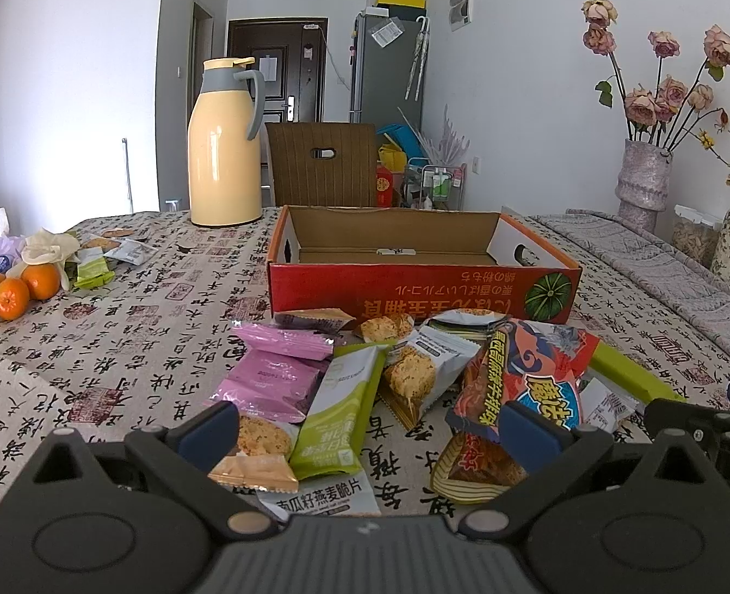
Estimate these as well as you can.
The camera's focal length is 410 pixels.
Which one is less deep in the scene, the yellow thermos jug seen at (223, 153) or the open red cardboard box seen at (421, 289)? Reply in plain English. The open red cardboard box is in front.
Which one is less deep in the scene, the big red chip bag seen at (530, 376) or the spot at pixel (165, 194)? Reply in plain English. The big red chip bag seen at (530, 376) is in front.
Which one is less deep in the scene, the green bar seen at (340, 414) or the chair seen at (323, 164)? Reply in plain English. The green bar is in front.
Which one is less deep in the scene, the spot at pixel (569, 0) or the spot at pixel (481, 283)? Reply in plain English. The spot at pixel (481, 283) is in front.
Please compute the straight-line distance between the big red chip bag seen at (530, 376) and the chair seen at (323, 164). Reply in plain English. Roughly 122.3 centimeters in a straight line.
Where along the depth axis is the spot at pixel (154, 55), counting from the camera? Reply in plain English. Around 217.1 centimeters.
Report the depth value at the spot at pixel (148, 71). Reply in plain English. It's about 221.4 centimeters away.
